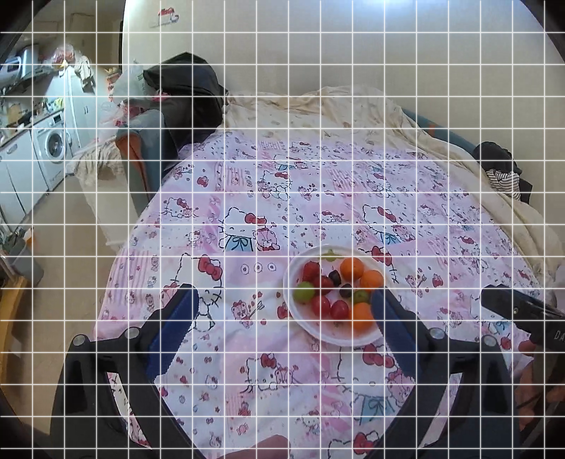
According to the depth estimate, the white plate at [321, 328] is 29.6 cm from the camera.
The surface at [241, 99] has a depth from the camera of 128.1 cm.
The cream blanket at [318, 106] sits 128.9 cm from the camera.
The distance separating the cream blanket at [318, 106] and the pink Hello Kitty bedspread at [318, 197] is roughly 105.3 cm.
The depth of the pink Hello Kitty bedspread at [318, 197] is 54.7 cm.
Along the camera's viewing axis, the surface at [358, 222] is 46.4 cm out.
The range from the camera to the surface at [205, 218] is 40.0 cm.
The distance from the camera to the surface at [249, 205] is 48.4 cm.
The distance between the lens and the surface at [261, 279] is 34.2 cm.
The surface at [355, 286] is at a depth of 36.6 cm.
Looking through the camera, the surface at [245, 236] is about 38.5 cm away.
